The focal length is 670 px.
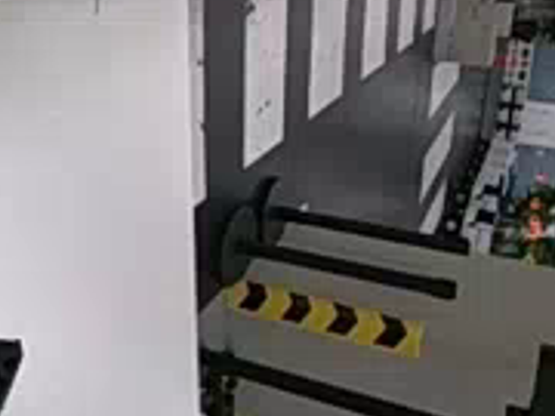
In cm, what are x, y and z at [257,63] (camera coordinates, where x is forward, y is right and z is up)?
(264.4, -8.2, 58.5)

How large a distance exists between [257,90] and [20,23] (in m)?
2.287

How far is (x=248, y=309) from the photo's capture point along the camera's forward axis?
9.091 ft

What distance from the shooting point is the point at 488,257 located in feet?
10.392

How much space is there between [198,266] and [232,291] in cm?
31.3

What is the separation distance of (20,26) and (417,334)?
227.6 centimetres

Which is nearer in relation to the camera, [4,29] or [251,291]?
[4,29]

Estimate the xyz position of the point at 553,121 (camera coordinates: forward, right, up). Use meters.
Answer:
(14.107, 5.845, 1.852)

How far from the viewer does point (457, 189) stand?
10429mm

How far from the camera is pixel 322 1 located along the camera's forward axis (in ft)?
10.550

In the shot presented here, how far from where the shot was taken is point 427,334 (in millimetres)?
2612

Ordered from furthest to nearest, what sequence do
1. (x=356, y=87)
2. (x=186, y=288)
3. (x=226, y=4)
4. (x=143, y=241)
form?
(x=356, y=87) > (x=226, y=4) > (x=186, y=288) > (x=143, y=241)

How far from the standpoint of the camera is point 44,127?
48.7 cm

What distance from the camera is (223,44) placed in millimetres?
2351

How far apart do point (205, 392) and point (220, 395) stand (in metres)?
0.128

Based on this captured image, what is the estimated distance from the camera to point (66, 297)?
55.5cm

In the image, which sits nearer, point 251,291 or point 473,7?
point 251,291

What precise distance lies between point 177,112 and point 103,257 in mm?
160

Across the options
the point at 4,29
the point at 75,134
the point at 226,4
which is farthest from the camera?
the point at 226,4

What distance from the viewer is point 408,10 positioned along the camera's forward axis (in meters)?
5.066

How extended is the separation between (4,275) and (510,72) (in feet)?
48.949

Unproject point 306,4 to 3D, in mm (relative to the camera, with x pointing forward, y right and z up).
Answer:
(3022, 133, 944)
